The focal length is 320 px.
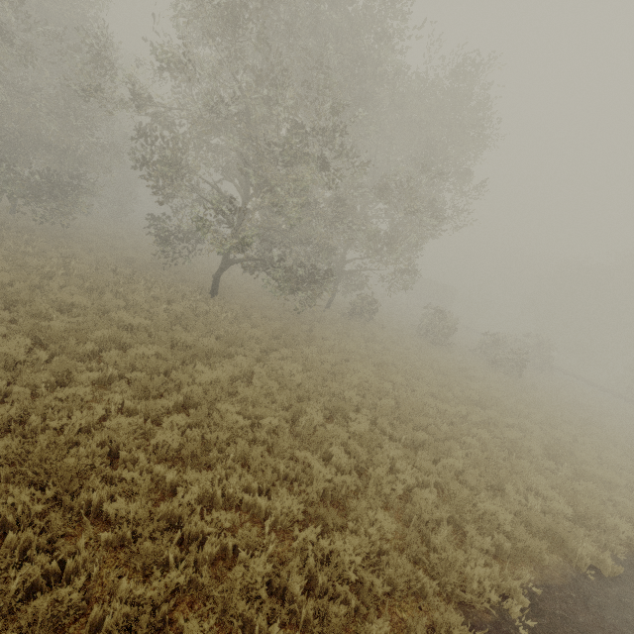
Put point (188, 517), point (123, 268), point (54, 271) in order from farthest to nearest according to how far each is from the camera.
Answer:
1. point (123, 268)
2. point (54, 271)
3. point (188, 517)

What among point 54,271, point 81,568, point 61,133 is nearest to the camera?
point 81,568

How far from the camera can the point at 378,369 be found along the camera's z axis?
14.1m

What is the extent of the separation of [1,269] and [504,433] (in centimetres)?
1947

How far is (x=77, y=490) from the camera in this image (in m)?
4.65

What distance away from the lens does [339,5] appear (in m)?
13.2

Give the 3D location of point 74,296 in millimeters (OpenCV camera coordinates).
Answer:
(-8255, -692, 10805)

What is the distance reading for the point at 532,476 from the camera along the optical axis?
30.3 feet

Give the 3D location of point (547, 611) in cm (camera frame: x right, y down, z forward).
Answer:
(401, 514, 552)

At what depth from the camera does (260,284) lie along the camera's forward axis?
2595cm

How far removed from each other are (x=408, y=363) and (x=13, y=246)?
19.9 metres

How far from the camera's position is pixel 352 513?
18.9ft

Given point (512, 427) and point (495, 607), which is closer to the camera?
point (495, 607)

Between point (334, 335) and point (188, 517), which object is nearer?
point (188, 517)

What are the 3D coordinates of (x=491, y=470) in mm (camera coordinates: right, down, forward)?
(5188, 4541, 9406)

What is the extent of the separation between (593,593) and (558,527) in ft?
4.52

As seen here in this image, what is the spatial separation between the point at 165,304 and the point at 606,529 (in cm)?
1566

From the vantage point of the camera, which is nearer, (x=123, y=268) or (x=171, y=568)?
(x=171, y=568)

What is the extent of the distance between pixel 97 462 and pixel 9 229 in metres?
20.0

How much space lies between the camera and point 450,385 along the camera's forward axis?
15.3 m

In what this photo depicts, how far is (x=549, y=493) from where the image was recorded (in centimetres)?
846

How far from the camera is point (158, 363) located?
843cm

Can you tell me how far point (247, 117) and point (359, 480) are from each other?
15829 millimetres
